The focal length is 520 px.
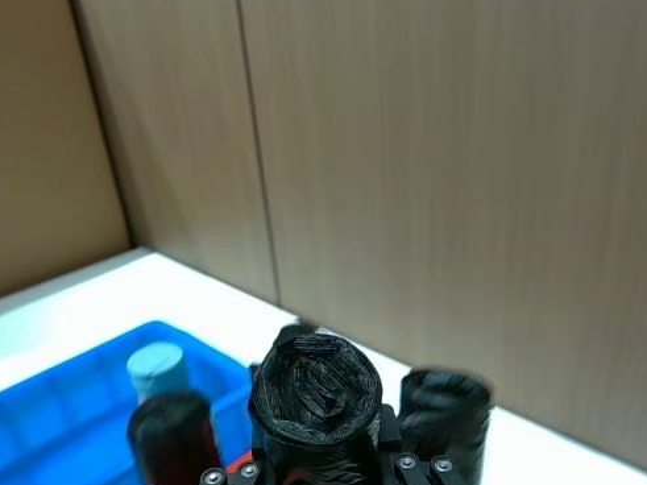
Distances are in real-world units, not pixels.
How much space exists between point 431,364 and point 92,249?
63.1 cm

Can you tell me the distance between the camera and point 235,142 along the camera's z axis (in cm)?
62.8

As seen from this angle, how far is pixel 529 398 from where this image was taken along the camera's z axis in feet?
1.482

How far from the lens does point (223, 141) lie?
644mm

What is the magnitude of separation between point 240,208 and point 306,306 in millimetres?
152

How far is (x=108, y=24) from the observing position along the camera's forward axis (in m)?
0.738

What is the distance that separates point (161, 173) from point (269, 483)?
70.6 cm

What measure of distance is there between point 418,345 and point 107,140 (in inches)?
24.91

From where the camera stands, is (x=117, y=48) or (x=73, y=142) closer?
(x=117, y=48)

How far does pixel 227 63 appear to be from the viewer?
1.936ft

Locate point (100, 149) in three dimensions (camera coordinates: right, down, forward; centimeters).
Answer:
(-37.0, -15.4, 85.8)

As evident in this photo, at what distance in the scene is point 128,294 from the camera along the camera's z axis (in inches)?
29.70

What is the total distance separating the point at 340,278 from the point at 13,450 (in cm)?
35.4

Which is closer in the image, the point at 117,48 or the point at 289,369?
the point at 289,369

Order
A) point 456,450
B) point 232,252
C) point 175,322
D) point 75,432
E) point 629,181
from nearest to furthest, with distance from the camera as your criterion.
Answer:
point 456,450 → point 629,181 → point 75,432 → point 175,322 → point 232,252

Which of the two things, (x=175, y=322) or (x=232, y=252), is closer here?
(x=175, y=322)

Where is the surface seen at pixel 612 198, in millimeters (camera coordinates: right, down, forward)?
(193, -29, 350)

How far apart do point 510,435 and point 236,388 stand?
24.3 centimetres

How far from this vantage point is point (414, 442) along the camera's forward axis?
247mm

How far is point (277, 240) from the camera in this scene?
637 mm

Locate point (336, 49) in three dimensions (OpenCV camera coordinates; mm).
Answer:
(12, -174, 475)

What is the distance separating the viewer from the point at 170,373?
17.27 inches

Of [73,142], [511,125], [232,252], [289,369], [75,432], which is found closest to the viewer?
[289,369]
